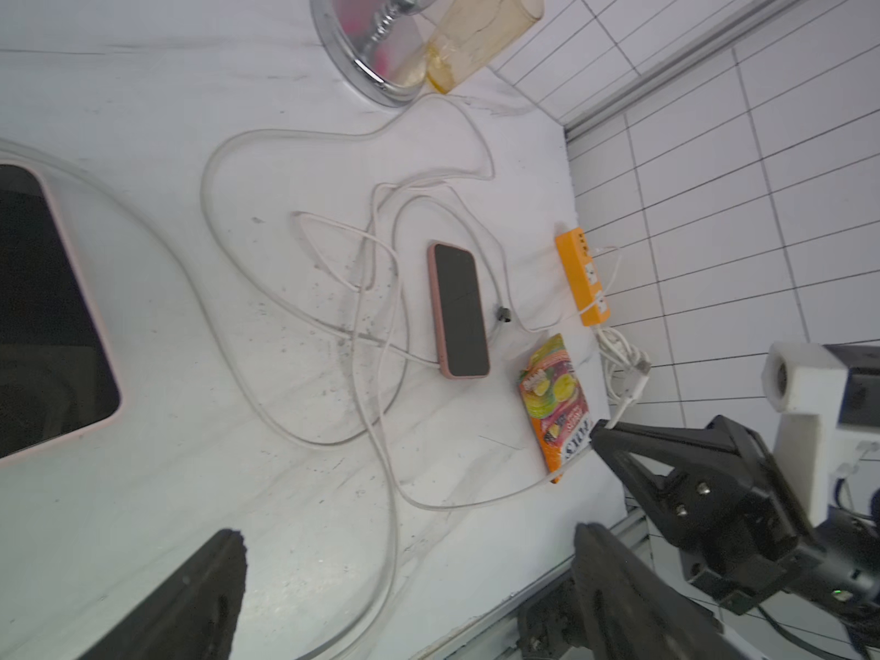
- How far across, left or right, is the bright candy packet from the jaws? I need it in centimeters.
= 21.0 to the right
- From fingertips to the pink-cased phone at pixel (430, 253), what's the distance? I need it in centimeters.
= 35.4
